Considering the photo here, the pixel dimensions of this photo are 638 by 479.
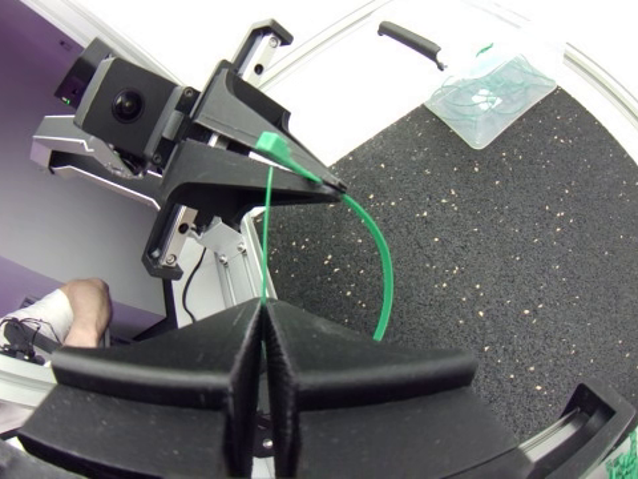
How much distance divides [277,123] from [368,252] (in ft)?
0.91

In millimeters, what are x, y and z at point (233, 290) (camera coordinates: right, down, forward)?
(-135, 83, 463)

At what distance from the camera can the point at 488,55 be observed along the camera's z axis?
222 millimetres

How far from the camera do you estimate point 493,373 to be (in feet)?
0.91

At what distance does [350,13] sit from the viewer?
618 millimetres

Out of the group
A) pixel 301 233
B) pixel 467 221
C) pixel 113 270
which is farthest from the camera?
pixel 113 270

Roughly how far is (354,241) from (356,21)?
588 millimetres

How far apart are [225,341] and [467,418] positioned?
0.05 m

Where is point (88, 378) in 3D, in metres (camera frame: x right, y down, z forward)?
(-0.033, 0.022, 0.032)

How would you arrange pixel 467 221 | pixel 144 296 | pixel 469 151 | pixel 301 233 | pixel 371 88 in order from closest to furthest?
pixel 467 221 < pixel 469 151 < pixel 301 233 < pixel 371 88 < pixel 144 296

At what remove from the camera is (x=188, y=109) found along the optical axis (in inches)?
5.49

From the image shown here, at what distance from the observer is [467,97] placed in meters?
0.40

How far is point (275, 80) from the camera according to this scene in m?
0.68

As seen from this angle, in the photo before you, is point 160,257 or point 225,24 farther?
point 225,24

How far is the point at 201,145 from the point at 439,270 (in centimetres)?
31.7

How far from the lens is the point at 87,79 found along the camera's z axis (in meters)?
0.14

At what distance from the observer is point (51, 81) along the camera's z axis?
4.661 feet

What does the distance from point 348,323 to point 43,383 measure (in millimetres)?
338

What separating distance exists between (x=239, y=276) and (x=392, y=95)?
41.6cm

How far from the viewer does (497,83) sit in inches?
14.81

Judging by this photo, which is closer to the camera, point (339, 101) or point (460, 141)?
point (460, 141)

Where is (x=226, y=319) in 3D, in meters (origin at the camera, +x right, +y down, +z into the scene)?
(-0.023, 0.021, 0.072)

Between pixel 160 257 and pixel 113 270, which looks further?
pixel 113 270
